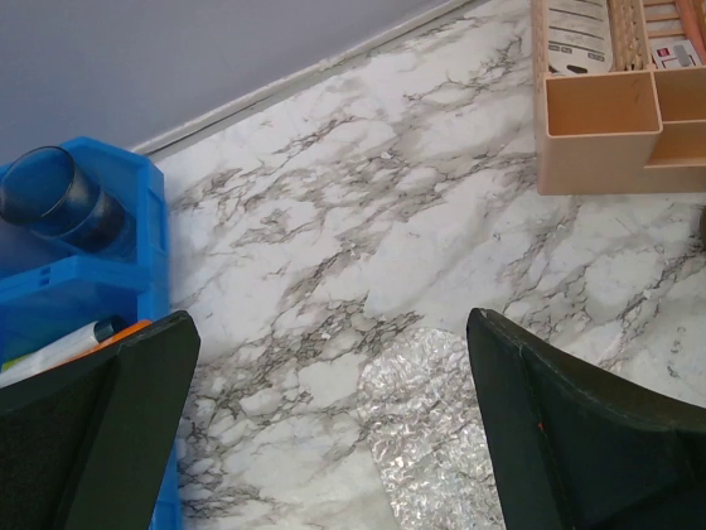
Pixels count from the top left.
With the point at [122, 413] set to zero depth, the point at [53, 76] sits at 16.5 inches.
Of the point at [8, 188] and the point at [692, 420], the one sitting further away is the point at [8, 188].
distance from the point at [692, 420] to the point at [213, 385] is roughly 17.7 inches
The point at [30, 130] appears at a camera distance of 22.1 inches.
The estimated depth of the point at [651, 473] from the camera is 2.3 inches.
The Euclidean distance from the point at [8, 188] to the point at [53, 76] measures 5.6 inches.
The point at [213, 385] lies at roughly 18.4 inches from the camera.
